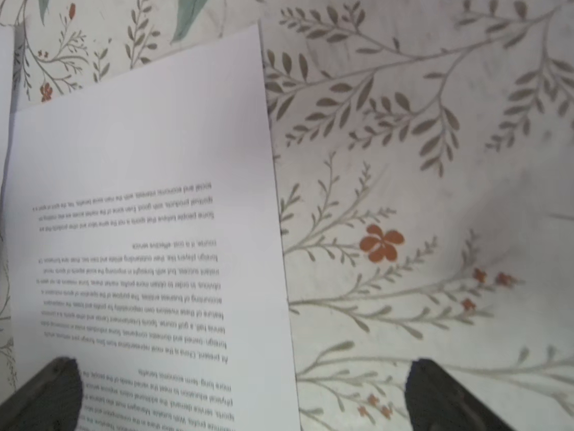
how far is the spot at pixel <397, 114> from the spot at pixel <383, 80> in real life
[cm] about 1.3 cm
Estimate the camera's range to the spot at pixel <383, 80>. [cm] about 12.9 cm
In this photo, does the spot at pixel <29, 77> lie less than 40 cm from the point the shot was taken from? yes
